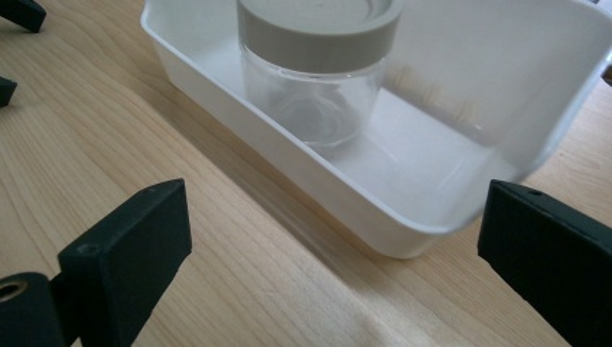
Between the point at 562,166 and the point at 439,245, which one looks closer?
the point at 439,245

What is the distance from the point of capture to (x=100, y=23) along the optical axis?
0.923 ft

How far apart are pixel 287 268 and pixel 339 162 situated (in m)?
0.07

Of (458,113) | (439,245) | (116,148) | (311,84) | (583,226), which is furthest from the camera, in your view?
(458,113)

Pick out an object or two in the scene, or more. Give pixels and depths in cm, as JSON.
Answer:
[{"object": "jar", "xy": [318, 65], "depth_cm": 13.4}]

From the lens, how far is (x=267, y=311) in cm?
14.8

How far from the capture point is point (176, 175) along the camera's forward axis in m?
0.19

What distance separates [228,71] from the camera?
0.25 meters

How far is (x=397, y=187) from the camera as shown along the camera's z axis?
19.2 centimetres

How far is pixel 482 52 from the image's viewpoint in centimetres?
19.3

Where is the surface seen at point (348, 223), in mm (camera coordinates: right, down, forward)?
(22, 26, 160)

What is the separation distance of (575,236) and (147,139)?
0.21m

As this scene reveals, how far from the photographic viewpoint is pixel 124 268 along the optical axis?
0.06m

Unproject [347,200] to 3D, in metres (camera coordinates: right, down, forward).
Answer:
(0.019, 0.012, 0.142)

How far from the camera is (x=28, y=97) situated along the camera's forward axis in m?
0.22

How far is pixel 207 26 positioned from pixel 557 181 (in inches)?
10.67

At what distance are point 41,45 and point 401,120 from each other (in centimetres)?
29.8

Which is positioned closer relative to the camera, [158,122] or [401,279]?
[401,279]
